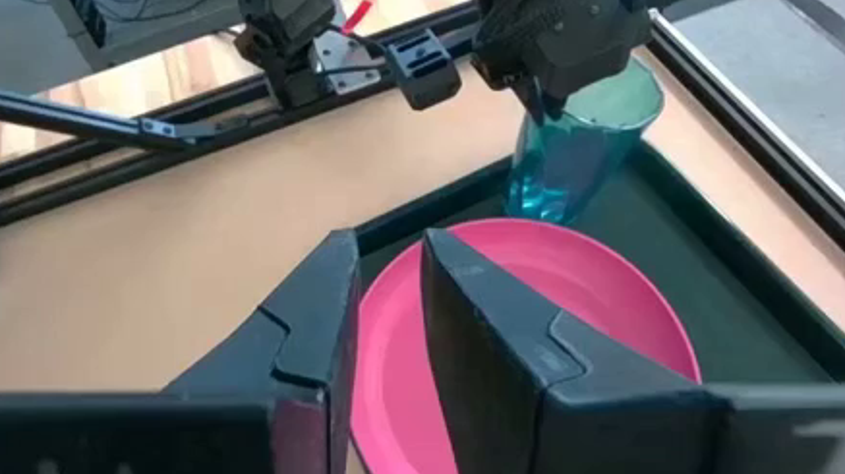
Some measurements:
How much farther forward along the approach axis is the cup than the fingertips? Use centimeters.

The forward distance from the fingertips along the gripper's pointing direction to the cup is 32.5cm.

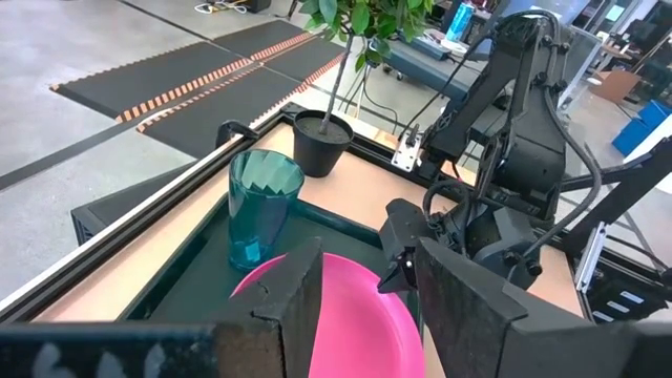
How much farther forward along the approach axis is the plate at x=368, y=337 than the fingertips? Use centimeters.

The forward distance from the fingertips along the gripper's pointing direction to the plate at x=368, y=337 is 27.6cm.

